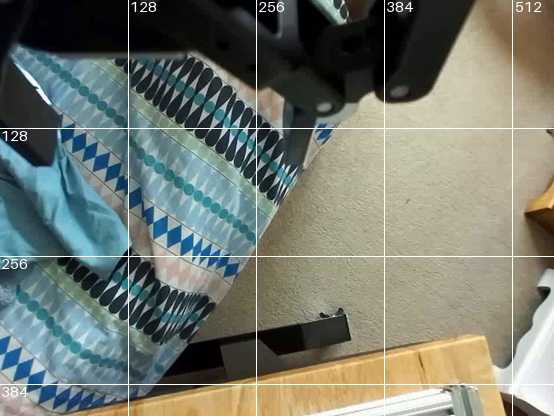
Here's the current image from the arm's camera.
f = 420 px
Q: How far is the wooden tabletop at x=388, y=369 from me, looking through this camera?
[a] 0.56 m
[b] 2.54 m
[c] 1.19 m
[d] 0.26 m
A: [a]
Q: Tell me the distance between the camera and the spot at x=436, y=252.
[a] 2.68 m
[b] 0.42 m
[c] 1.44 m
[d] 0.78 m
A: [c]
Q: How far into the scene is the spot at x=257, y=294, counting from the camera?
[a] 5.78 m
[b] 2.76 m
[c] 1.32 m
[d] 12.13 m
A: [c]
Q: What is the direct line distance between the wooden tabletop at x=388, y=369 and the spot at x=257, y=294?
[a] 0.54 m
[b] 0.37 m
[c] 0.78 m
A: [c]
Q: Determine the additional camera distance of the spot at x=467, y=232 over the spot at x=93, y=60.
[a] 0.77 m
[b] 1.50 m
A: [a]
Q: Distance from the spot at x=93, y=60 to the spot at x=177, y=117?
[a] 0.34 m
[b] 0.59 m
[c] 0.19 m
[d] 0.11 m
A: [c]
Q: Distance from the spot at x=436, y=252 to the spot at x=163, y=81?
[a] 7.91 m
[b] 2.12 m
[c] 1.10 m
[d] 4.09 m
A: [c]
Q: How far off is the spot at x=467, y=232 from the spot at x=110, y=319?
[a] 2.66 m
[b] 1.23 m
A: [b]
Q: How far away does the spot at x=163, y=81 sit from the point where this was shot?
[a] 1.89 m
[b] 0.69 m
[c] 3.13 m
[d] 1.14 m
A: [b]
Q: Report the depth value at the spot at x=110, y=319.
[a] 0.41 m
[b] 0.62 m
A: [b]
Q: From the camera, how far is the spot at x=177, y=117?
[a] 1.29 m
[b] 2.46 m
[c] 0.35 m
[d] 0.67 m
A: [d]
